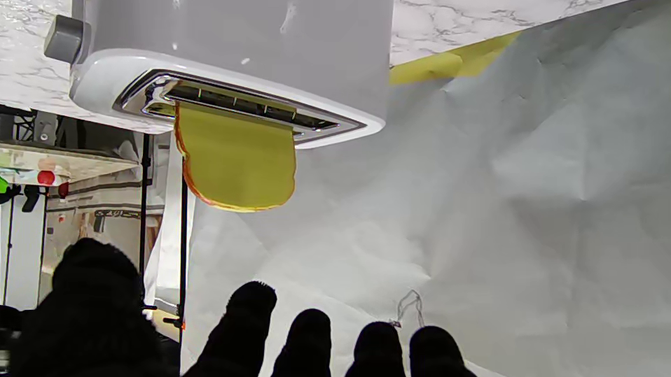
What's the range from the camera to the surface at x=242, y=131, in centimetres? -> About 28.4 centimetres from the camera.
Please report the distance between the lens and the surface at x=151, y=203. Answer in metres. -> I'd estimate 1.463 metres.
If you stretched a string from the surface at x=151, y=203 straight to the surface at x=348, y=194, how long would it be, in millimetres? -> 954 millimetres or so.
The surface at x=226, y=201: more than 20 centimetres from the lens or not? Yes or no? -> yes
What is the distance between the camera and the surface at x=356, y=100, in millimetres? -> About 273 millimetres from the camera.
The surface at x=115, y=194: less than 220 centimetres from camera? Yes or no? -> yes
